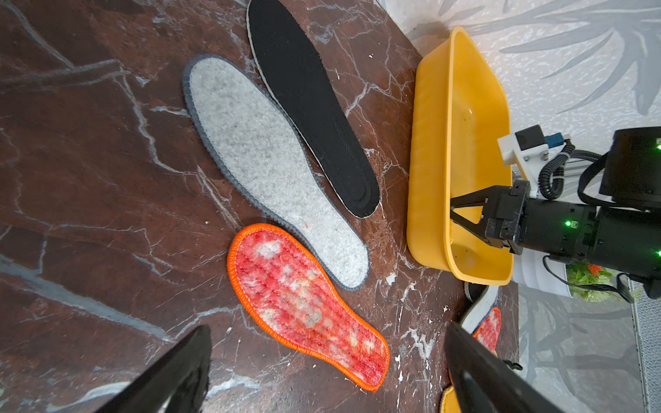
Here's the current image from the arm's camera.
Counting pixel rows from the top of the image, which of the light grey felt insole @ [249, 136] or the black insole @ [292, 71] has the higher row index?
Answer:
the light grey felt insole
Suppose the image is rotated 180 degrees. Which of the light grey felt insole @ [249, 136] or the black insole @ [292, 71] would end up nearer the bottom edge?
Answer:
the black insole
